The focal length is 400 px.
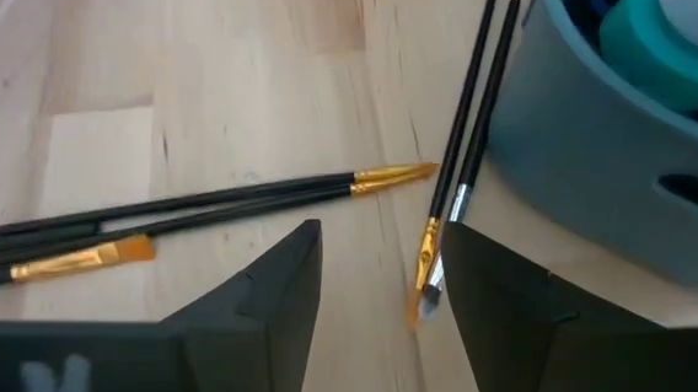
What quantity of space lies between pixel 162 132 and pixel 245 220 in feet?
0.171

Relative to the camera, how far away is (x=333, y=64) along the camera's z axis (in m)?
0.176

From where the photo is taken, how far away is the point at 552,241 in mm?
152

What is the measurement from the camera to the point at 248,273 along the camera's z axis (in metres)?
0.073

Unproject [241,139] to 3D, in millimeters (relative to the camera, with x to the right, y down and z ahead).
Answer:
(-44, -23, 162)

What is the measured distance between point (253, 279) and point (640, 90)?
0.323ft

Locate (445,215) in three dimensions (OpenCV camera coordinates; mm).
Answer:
(37, 8, 154)

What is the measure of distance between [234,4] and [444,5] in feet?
0.328

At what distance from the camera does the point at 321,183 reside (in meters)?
0.155

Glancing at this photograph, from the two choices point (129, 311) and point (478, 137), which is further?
point (478, 137)

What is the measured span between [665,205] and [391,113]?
3.92 inches

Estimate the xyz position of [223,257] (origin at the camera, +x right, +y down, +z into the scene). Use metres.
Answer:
(-0.046, 0.022, 0.146)

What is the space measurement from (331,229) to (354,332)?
0.038 metres

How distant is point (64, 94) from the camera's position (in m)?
0.166

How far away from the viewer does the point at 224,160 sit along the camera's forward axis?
0.159 meters

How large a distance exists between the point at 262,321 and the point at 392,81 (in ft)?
0.454

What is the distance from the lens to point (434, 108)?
170 millimetres

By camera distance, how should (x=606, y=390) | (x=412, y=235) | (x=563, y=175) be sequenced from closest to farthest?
1. (x=606, y=390)
2. (x=563, y=175)
3. (x=412, y=235)

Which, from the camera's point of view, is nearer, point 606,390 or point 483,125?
point 606,390

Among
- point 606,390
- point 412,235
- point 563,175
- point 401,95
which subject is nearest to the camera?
point 606,390

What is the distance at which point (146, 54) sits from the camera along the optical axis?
0.174m

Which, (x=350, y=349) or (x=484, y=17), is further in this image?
(x=484, y=17)

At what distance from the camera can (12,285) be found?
140 millimetres
